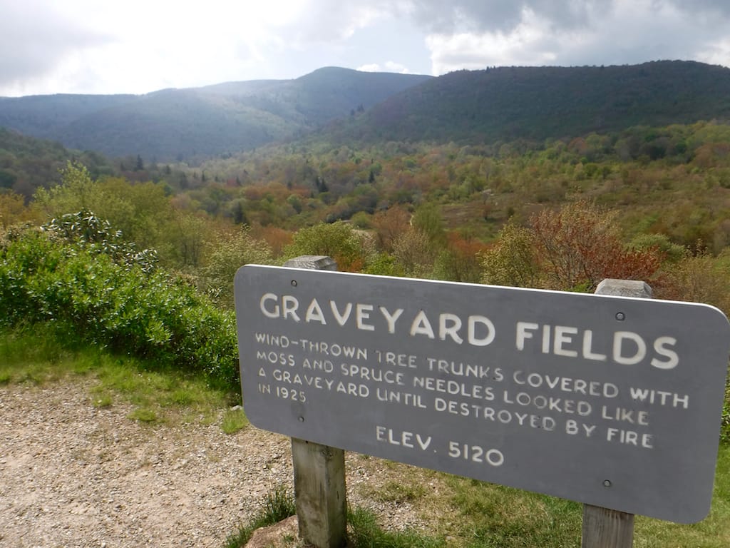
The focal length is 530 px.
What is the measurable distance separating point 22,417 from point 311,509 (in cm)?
350

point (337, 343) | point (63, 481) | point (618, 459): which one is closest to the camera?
point (618, 459)

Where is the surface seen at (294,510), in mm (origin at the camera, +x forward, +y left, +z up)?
(3363, 446, -1500)

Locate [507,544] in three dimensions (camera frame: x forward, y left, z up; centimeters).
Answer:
(319, -86, -162)

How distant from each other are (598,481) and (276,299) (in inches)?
60.7

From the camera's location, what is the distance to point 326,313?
94.2 inches

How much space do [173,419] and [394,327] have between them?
139 inches

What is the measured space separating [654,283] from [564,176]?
39.5 meters

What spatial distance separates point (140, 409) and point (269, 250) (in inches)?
1300

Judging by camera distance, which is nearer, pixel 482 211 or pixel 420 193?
pixel 482 211

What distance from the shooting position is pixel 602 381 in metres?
1.84

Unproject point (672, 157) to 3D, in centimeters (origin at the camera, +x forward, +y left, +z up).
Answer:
(5912, -3432, 1300)

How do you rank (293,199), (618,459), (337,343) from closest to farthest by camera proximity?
1. (618,459)
2. (337,343)
3. (293,199)

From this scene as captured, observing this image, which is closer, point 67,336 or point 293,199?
point 67,336

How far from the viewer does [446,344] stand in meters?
2.13

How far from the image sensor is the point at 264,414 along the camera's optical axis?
269 centimetres

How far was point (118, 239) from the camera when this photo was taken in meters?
10.9

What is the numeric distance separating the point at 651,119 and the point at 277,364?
85.8 m

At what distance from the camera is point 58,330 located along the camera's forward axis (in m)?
6.11

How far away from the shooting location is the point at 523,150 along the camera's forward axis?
77938 mm

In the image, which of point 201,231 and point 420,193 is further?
point 420,193

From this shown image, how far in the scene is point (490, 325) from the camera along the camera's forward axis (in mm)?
2021

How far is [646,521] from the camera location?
3.64m
